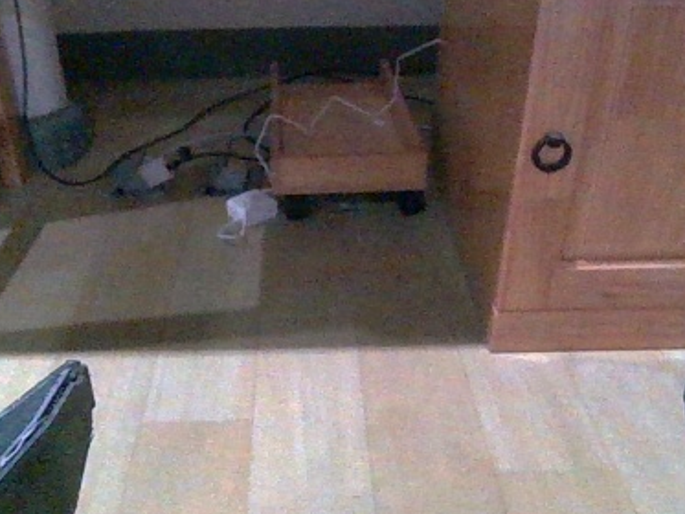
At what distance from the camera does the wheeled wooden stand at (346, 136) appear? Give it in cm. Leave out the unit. 130.9
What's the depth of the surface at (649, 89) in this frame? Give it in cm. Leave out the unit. 75.6
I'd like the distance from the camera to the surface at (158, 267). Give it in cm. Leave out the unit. 108.3
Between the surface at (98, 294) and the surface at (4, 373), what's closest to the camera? surface at (4, 373)
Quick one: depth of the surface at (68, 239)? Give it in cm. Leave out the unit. 114.3
